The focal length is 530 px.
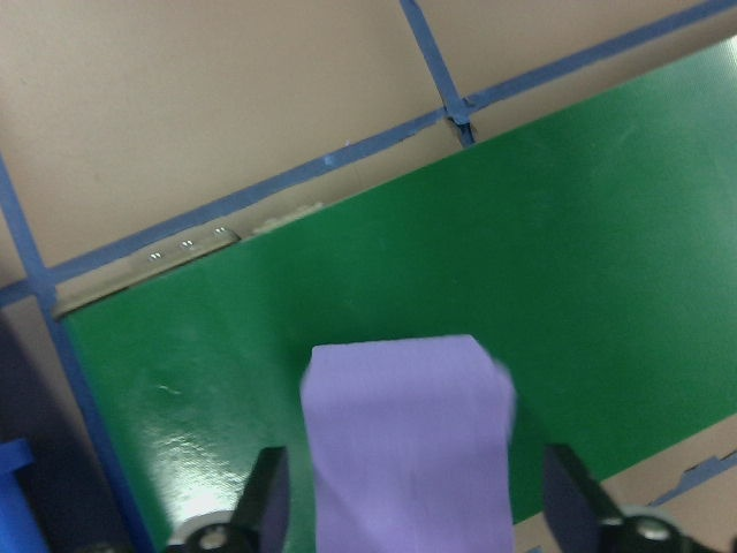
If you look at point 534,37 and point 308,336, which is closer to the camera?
point 308,336

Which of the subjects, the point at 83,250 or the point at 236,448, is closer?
the point at 236,448

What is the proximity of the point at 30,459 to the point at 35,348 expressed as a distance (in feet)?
0.183

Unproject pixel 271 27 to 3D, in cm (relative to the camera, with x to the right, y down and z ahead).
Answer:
(-5.7, -14.1, 30.0)

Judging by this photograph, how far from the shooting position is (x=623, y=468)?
21.6 cm

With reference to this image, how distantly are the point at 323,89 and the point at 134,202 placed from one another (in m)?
0.121

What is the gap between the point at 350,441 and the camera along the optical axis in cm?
17.8

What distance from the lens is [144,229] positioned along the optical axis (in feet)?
0.945

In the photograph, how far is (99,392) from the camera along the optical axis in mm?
213

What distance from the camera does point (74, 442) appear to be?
0.902 feet

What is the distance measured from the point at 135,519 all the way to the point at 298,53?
26.4 centimetres

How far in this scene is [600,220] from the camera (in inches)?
8.89

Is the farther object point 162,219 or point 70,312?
point 162,219

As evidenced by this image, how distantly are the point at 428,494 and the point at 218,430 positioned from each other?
8.8 centimetres

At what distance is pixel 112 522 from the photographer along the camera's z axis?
272 mm

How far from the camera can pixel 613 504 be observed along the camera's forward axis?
11.6 cm

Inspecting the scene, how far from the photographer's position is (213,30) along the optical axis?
0.298m

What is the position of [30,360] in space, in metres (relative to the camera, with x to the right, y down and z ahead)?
(-0.179, 0.043, 0.278)

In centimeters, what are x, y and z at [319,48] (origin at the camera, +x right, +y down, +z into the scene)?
(-3.0, -12.9, 30.0)

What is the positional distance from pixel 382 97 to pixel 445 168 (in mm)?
97

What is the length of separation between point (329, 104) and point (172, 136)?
0.291ft

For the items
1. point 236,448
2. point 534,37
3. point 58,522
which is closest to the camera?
point 236,448

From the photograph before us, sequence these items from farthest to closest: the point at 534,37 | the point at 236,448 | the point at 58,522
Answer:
1. the point at 534,37
2. the point at 58,522
3. the point at 236,448
